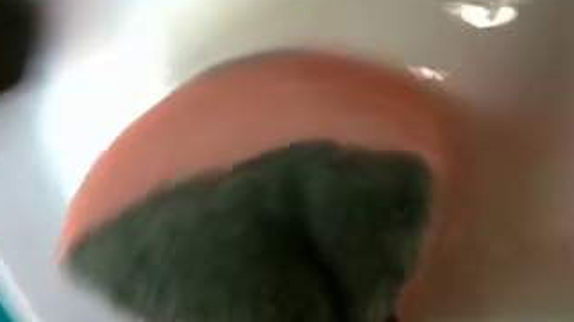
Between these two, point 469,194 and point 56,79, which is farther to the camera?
point 56,79

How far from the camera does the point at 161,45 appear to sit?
3.90 inches

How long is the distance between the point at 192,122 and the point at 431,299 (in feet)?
0.165

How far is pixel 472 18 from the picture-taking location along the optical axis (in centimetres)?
7.5

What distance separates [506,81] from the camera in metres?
0.076

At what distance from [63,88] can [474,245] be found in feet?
0.252

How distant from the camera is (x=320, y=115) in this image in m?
0.089

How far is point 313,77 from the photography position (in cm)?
8.9

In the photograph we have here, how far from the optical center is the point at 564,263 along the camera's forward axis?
0.085 meters

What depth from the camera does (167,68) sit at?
0.101 metres

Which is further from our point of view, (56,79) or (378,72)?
(56,79)

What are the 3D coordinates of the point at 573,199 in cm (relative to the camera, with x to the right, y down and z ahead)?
(4.1, 0.6, 8.0)

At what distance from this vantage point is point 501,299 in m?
0.092

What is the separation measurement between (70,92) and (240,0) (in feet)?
0.127

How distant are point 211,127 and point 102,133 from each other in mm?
24

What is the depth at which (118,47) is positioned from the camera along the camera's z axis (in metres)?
0.102

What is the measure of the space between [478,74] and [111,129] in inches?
2.62

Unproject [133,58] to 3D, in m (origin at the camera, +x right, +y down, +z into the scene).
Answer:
(-0.026, -0.018, 0.102)

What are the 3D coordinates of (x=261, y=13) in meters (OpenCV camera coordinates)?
(-0.004, -0.023, 0.089)
